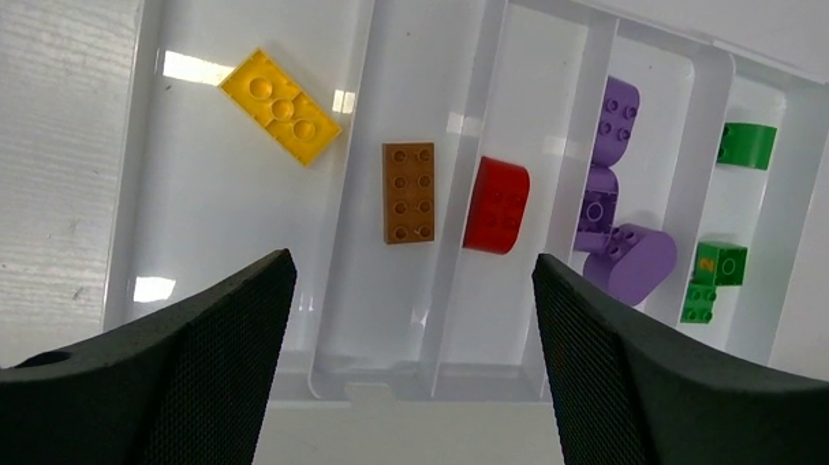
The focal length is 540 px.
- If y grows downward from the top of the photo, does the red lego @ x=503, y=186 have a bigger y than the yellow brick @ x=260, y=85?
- Yes
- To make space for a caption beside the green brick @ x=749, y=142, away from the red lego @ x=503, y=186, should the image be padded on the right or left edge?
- Right
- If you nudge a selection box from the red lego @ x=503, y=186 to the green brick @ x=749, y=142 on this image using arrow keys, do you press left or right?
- Right
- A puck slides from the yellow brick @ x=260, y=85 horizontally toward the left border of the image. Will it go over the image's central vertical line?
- No
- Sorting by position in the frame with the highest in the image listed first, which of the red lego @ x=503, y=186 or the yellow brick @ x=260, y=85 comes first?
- The yellow brick
